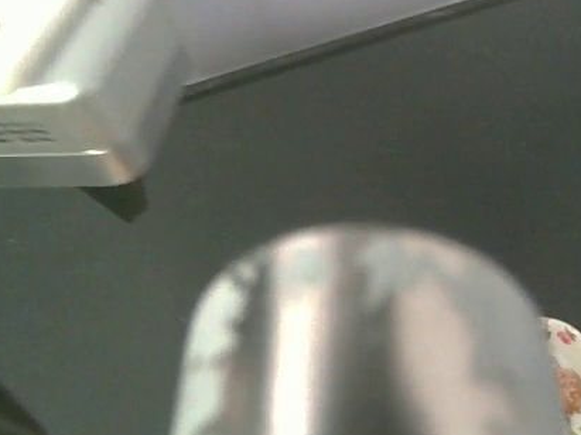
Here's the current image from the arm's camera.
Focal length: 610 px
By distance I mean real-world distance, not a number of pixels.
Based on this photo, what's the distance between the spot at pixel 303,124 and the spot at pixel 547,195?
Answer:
About 16.3 centimeters.
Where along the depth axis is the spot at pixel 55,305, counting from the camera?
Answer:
About 35.3 centimeters.
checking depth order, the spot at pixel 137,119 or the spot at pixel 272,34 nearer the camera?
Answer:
The spot at pixel 137,119.
